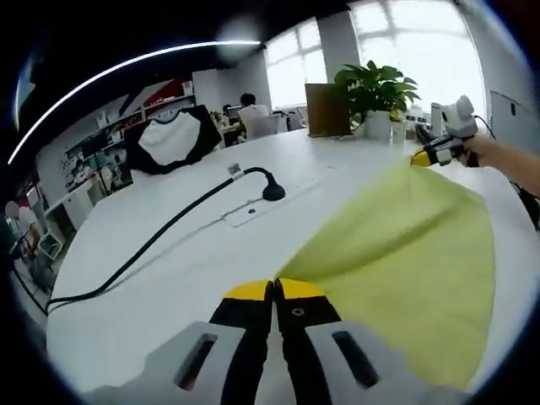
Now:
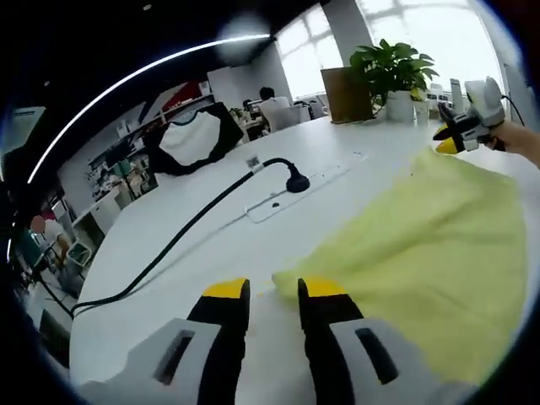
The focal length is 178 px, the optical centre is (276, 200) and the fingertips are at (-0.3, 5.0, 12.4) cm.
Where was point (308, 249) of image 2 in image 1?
[283, 254]
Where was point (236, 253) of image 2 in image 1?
[214, 255]
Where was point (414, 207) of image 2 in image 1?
[385, 218]
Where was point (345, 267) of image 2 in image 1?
[321, 272]
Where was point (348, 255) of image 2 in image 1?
[323, 261]
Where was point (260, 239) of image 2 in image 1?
[237, 243]
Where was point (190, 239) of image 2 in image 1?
[167, 239]
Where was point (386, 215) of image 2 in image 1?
[357, 226]
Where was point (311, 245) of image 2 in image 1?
[287, 252]
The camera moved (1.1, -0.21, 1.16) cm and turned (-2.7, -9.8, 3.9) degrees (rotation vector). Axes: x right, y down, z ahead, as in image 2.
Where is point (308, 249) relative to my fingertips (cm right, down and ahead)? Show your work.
Same point in image 1: (283, 254)
Lens distortion: small
Corrected for the turn = (283, 254) rotated by (2.7, 9.8, -3.9) degrees = (317, 244)
Parallax in x = 317 - 308 = 9 px, too small to triangulate
Estimated depth ≈ 17.0 cm
Right of the camera ≈ 3.2 cm
Down from the camera ≈ 4.9 cm
Offset = (right, down, depth) - fingertips = (3.2, 4.9, 17.0) - (-0.3, 5.0, 12.4) = (3.5, -0.1, 4.6) cm
Would closing now pinch that exact spot? no
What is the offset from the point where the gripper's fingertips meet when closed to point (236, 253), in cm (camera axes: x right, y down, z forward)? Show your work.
Same point in image 1: (214, 255)
Lens distortion: too large to triangulate
Estimated depth ≈ 19.4 cm
Right of the camera ≈ -4.5 cm
Down from the camera ≈ 6.1 cm
Offset = (right, down, depth) - fingertips = (-4.5, 6.1, 19.4) - (-0.3, 5.0, 12.4) = (-4.2, 1.1, 7.0) cm
Would closing now pinch that exact spot? no
